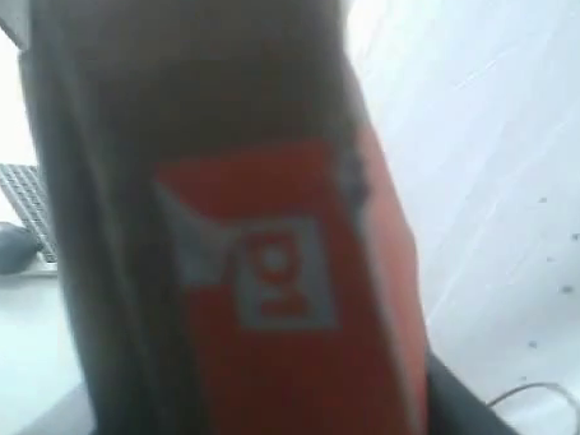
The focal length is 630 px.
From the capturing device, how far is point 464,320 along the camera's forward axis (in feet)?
2.728

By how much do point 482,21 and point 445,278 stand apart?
33.1cm

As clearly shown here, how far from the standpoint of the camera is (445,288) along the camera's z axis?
0.846 meters

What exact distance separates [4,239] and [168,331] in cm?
90.3

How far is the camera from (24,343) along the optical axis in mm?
746

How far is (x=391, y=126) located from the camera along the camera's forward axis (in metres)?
0.881

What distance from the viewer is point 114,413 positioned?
0.259 feet

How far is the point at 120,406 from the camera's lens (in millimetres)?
78

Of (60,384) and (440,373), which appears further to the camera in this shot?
(60,384)

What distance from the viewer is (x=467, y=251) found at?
2.697 feet

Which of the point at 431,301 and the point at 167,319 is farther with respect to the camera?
the point at 431,301

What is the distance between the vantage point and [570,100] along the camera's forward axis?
726 mm

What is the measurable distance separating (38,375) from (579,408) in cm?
62.1

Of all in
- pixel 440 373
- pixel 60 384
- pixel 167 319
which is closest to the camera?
pixel 167 319

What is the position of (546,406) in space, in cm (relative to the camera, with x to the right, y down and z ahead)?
(30.8, 22.7, 76.7)

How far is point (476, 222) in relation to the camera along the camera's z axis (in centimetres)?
81.1

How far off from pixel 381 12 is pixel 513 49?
198mm

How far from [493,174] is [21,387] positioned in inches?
23.84

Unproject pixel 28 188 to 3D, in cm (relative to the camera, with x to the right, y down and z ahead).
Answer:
(-44.2, -5.0, 106.3)

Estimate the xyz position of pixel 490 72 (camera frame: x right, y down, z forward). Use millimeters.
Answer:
(247, -179, 783)

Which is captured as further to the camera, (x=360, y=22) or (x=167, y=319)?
(x=360, y=22)

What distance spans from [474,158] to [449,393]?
0.749m

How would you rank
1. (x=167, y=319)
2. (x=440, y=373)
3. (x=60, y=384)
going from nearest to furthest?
(x=167, y=319)
(x=440, y=373)
(x=60, y=384)
